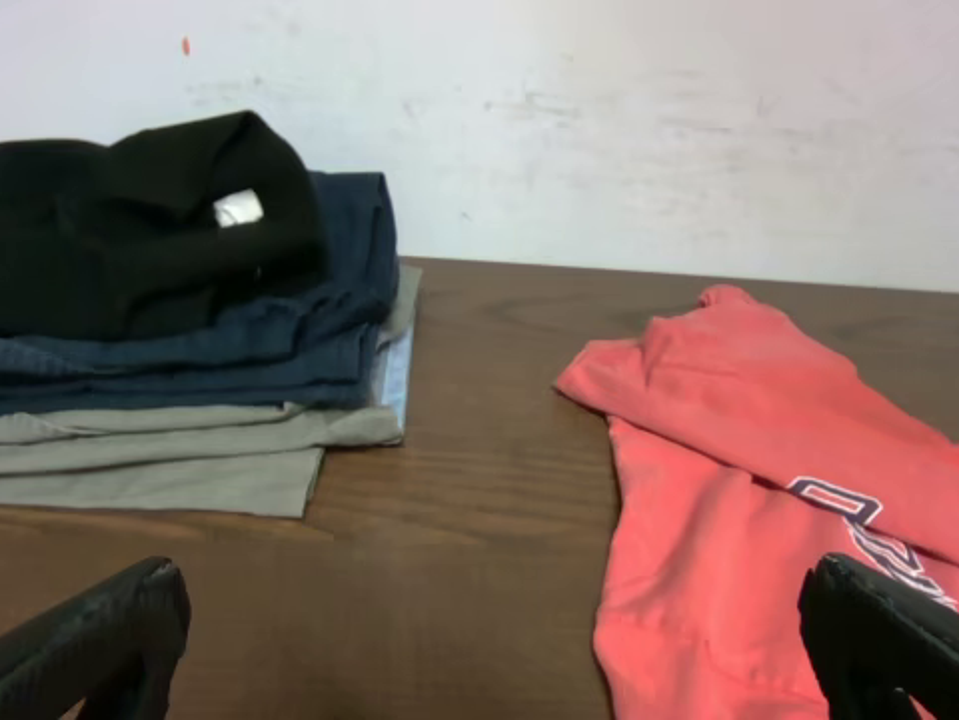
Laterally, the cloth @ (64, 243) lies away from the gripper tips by twenty-five centimetres to the left.
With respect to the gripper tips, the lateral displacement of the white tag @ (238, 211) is seventeen centimetres to the left.
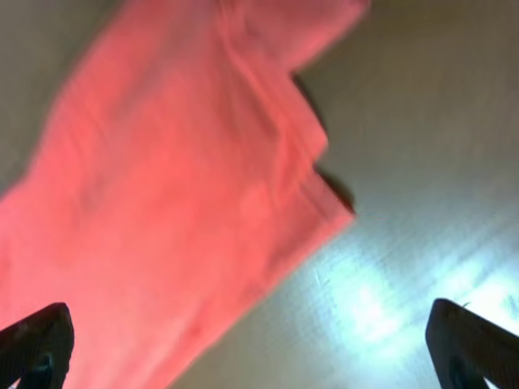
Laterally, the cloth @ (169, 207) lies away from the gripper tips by five centimetres to the left.
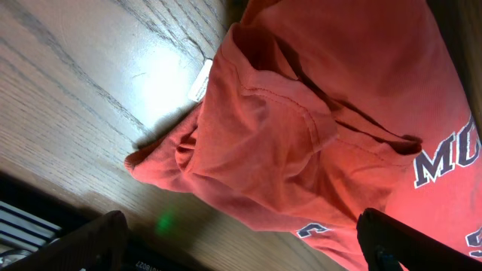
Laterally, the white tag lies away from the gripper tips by three centimetres to the left.
